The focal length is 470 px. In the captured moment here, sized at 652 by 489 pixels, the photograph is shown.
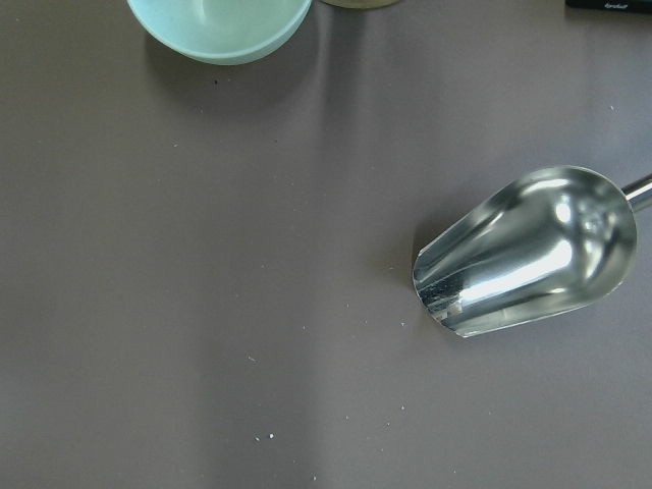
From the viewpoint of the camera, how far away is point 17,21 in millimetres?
373

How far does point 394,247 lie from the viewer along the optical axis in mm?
358

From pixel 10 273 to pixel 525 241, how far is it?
0.392 meters

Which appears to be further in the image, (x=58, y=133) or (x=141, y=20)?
(x=58, y=133)

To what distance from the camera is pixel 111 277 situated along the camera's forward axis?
0.367 m

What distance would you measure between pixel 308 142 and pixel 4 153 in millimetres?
242

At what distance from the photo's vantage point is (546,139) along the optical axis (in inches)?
13.93

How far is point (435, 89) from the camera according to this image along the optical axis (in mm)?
358

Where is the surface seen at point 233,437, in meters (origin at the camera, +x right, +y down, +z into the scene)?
(-0.072, 0.149, 0.362)

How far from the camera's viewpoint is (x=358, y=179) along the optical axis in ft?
1.180

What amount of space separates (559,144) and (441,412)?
0.220 meters

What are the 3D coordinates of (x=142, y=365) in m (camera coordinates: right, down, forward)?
(-0.144, 0.095, 0.366)

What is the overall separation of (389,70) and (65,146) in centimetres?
26.0

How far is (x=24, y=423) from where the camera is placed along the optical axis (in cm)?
36.9

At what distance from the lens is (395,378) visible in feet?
1.171

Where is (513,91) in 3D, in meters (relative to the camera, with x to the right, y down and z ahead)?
(0.141, -0.115, 0.355)

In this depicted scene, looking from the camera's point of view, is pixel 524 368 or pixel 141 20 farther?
pixel 524 368

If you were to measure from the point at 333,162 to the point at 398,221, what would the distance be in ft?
0.221

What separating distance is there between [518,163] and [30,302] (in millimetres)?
393

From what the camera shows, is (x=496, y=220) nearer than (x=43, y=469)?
Yes

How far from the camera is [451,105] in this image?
0.357m
